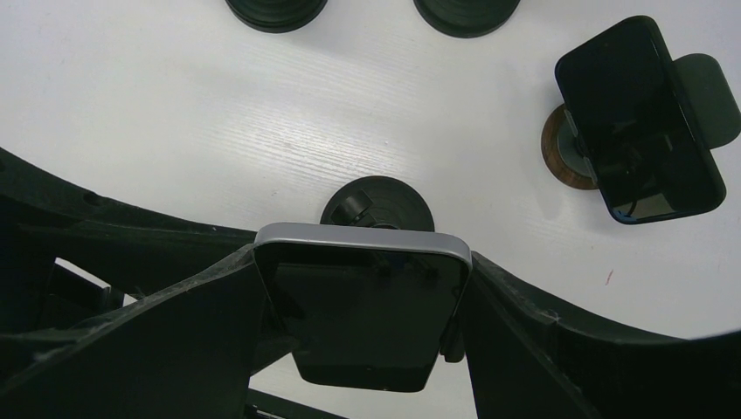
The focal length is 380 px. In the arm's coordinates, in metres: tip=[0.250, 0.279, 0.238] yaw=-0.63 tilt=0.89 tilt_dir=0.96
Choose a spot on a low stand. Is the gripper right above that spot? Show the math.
Low stand: at (698, 67)
Going straight down, the gripper lands at: (361, 253)
Error right in the image ≈ 0.225 m
Error up in the image ≈ 0.118 m
Image right, in the arm's axes = (cos(yaw), sin(yaw)) = (cos(-0.63), sin(-0.63)) = (0.808, -0.589)
Image up, in the arm's axes = (-sin(yaw), cos(yaw)) = (0.589, 0.808)
Move = error right · image right + error up · image up = 0.225 · (0.808, -0.589) + 0.118 · (0.589, 0.808) = (0.251, -0.037) m
Target = tip + move = (0.250, 0.279) + (0.251, -0.037) = (0.501, 0.242) m
Distance to move = √(0.251² + (-0.037)²) = 0.254 m
Lined up (within 0.02 m)? 0.254 ≥ 0.02, so no
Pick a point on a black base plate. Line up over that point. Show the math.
Black base plate: at (399, 209)
Going straight down, the gripper lands at: (361, 253)
Error right in the image ≈ 0.030 m
Error up in the image ≈ 0.021 m
Image right, in the arm's axes = (cos(yaw), sin(yaw)) = (cos(-0.63), sin(-0.63)) = (0.808, -0.589)
Image up, in the arm's axes = (-sin(yaw), cos(yaw)) = (0.589, 0.808)
Move = error right · image right + error up · image up = 0.030 · (0.808, -0.589) + 0.021 · (0.589, 0.808) = (0.037, -0.001) m
Target = tip + move = (0.250, 0.279) + (0.037, -0.001) = (0.287, 0.278) m
Distance to move = √(0.037² + (-0.001)²) = 0.037 m
Lined up to begin with (within 0.02 m)? 0.037 ≥ 0.02, so no
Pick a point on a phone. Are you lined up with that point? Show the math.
Phone: at (639, 135)
Going straight down, the gripper lands at: (361, 253)
Error right in the image ≈ 0.205 m
Error up in the image ≈ 0.078 m
Image right, in the arm's axes = (cos(yaw), sin(yaw)) = (cos(-0.63), sin(-0.63)) = (0.808, -0.589)
Image up, in the arm's axes = (-sin(yaw), cos(yaw)) = (0.589, 0.808)
Move = error right · image right + error up · image up = 0.205 · (0.808, -0.589) + 0.078 · (0.589, 0.808) = (0.212, -0.058) m
Target = tip + move = (0.250, 0.279) + (0.212, -0.058) = (0.462, 0.221) m
Distance to move = √(0.212² + (-0.058)²) = 0.220 m
Lined up (within 0.02 m)? 0.220 ≥ 0.02, so no
